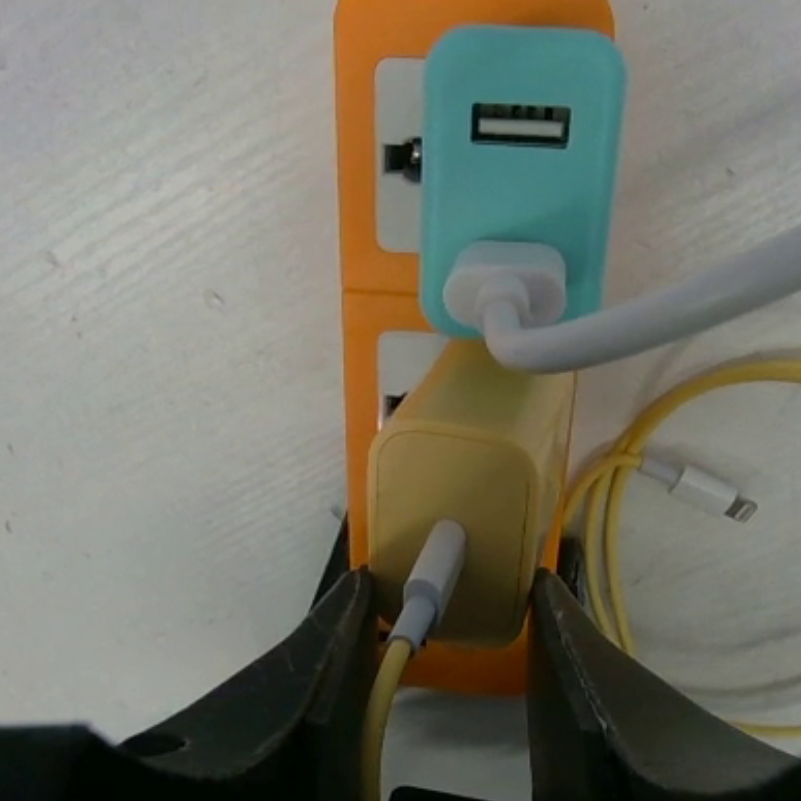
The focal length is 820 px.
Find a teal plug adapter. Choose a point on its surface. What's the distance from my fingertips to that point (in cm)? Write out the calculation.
Where the fingertips would meet: at (454, 595), depth: about 14.9 cm
Teal plug adapter: at (524, 102), depth: about 11.7 cm
Ahead = object depth - fingertip depth = 11.7 - 14.9 = -3.2 cm
Right of the fingertips: about 1.1 cm
Down from the fingertips: about -7.5 cm
Total distance = sqrt(ahead^2 + right^2 + down^2) = sqrt((-3.2)^2 + 1.1^2 + (-7.5)^2) = 8.2 cm
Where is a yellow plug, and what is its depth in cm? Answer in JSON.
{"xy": [470, 452], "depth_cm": 12.5}
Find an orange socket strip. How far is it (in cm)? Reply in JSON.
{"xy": [383, 23], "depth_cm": 13.7}
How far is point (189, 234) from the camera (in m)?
0.189
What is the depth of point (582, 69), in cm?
11.5
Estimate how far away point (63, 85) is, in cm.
17.6
